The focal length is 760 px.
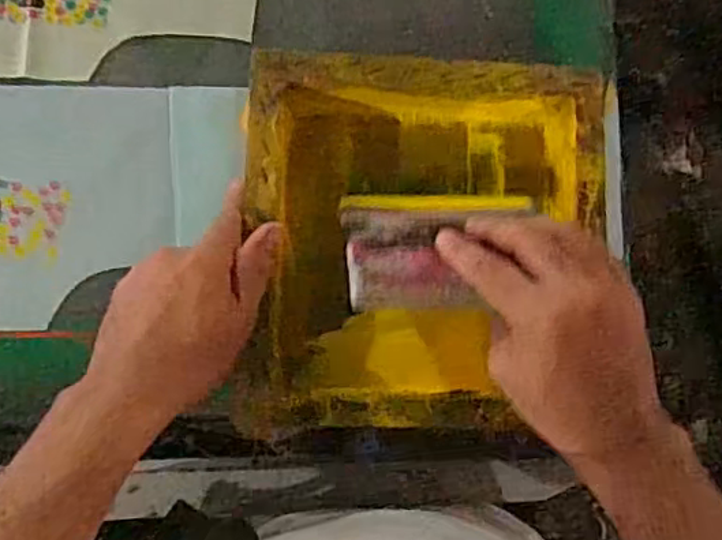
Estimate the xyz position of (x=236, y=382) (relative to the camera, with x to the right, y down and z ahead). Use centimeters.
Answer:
(-7.7, 7.0, 47.7)

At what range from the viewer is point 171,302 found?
0.441 m

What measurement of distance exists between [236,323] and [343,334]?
93 millimetres

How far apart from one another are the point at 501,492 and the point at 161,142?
0.339m

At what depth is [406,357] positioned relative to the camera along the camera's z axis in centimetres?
51.9

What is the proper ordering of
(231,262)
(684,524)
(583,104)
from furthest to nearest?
(583,104)
(231,262)
(684,524)

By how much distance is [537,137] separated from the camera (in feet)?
1.806

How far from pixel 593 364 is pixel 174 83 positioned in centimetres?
34.8

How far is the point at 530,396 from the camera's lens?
409 millimetres

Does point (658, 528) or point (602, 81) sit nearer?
point (658, 528)

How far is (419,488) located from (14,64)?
40.4cm

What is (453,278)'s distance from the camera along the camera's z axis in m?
0.423

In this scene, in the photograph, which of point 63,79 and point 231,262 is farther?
point 63,79

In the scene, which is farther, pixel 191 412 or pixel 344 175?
pixel 344 175

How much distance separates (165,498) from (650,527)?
307 millimetres

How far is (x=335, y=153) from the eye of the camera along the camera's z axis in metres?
0.543

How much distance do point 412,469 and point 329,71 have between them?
0.897 feet

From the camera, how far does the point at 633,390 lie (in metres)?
0.398

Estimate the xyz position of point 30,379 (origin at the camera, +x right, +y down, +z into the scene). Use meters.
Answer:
(-0.219, 0.073, 0.514)

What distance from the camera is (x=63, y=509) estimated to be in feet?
1.251

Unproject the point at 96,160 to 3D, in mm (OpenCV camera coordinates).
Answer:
(-182, -76, 535)

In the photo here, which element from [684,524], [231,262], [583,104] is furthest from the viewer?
[583,104]

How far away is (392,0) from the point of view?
0.555m
